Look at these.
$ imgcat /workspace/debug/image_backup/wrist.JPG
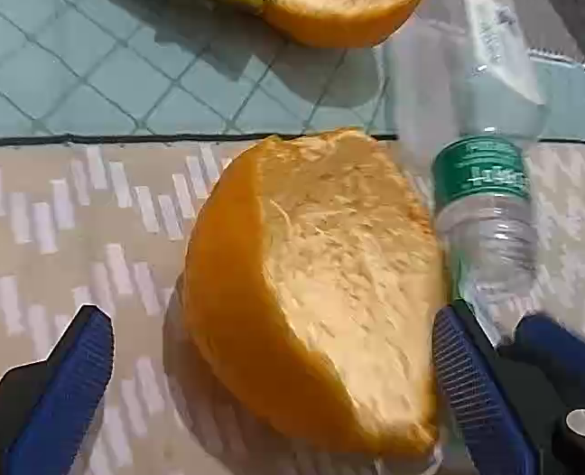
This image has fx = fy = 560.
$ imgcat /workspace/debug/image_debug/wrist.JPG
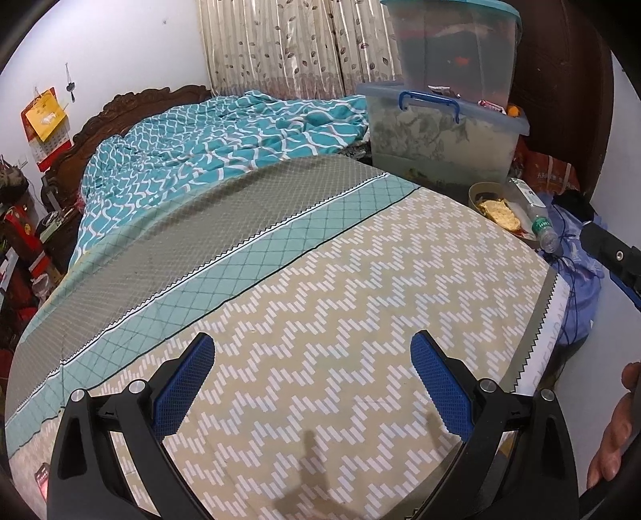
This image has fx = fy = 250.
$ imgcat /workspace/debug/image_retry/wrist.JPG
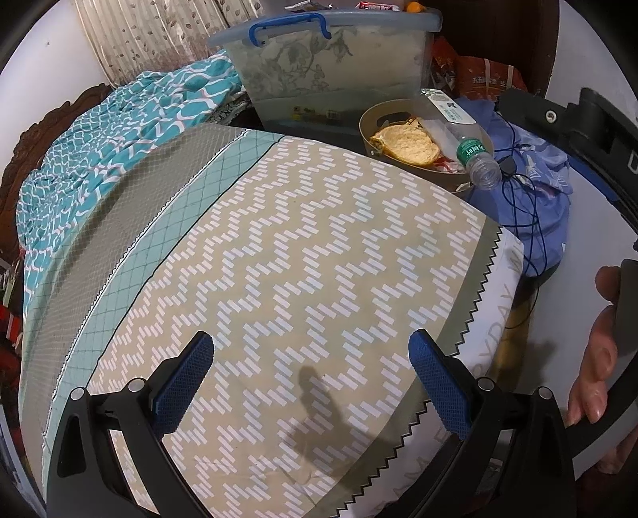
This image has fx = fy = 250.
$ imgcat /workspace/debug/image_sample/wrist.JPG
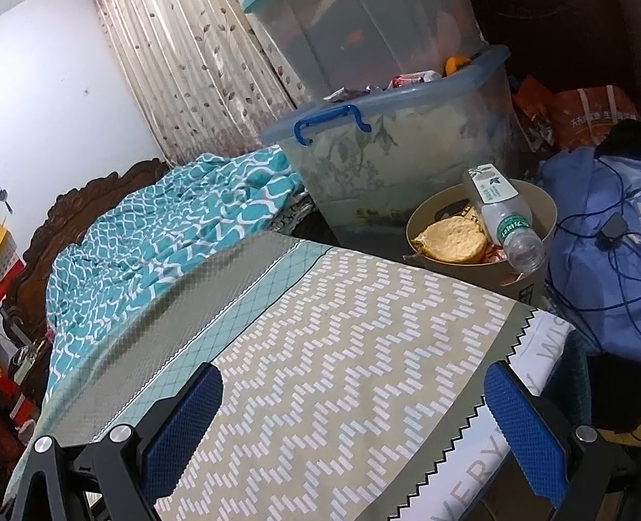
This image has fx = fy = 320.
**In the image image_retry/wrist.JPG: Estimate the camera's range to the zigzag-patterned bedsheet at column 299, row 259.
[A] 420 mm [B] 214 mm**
B

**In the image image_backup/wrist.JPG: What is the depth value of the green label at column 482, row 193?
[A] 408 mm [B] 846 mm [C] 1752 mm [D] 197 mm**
D

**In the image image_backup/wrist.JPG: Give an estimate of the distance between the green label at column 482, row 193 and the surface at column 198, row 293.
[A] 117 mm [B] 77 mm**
A

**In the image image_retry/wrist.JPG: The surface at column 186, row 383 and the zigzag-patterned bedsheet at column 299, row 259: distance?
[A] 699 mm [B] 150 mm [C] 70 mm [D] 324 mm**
B

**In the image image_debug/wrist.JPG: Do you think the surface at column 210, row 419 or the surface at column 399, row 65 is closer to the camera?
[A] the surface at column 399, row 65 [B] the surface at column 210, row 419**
B

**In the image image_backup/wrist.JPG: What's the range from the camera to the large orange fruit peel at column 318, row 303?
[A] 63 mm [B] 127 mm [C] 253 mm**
B

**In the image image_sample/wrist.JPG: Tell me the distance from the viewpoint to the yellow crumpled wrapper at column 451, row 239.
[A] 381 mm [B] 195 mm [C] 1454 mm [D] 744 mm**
A

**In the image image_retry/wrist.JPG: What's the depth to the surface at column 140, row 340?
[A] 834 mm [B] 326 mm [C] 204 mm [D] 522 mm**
C

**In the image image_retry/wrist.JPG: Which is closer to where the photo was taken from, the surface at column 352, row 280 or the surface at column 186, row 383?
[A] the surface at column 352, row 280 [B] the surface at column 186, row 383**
B

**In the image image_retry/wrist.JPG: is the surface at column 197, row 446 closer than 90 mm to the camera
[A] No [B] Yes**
A

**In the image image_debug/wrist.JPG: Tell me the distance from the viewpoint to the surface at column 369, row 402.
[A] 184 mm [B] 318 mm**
A

